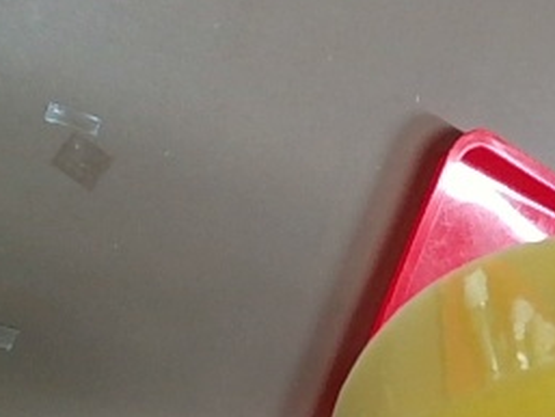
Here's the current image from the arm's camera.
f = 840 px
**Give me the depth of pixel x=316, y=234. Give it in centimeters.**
63.4 cm.

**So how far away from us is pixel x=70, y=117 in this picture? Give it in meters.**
0.510 m.

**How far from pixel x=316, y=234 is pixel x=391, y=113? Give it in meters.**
0.111 m.

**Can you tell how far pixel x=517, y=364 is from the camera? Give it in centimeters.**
11.7 cm.

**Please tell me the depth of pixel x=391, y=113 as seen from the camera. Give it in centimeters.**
64.7 cm.

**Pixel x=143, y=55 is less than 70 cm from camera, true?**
Yes.

